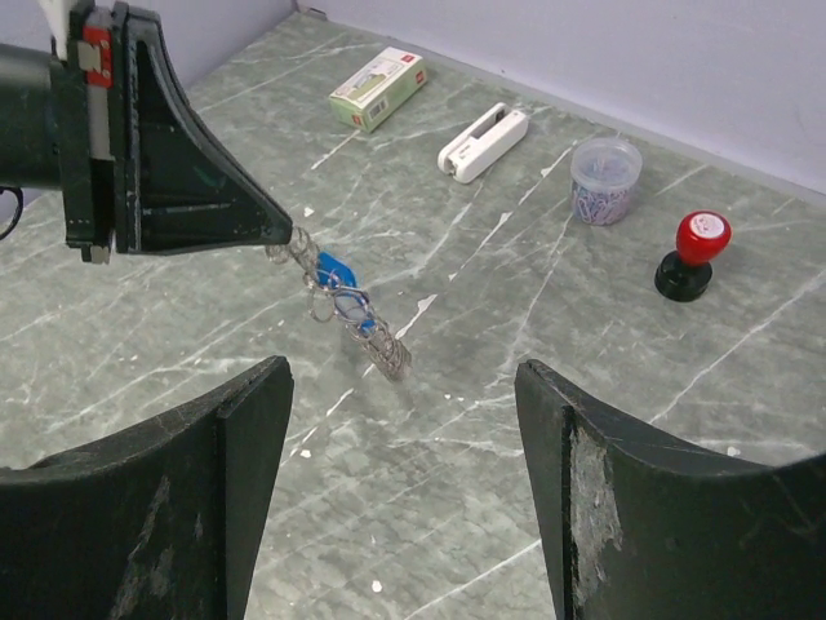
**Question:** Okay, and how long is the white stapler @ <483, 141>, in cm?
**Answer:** 10 cm

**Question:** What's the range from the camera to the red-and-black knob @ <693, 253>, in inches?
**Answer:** 15 in

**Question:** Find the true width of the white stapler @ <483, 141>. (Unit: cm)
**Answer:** 4 cm

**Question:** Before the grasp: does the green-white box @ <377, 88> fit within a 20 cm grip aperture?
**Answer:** yes

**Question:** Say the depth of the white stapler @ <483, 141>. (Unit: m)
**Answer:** 0.52 m

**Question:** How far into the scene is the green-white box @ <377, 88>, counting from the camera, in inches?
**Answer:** 23 in

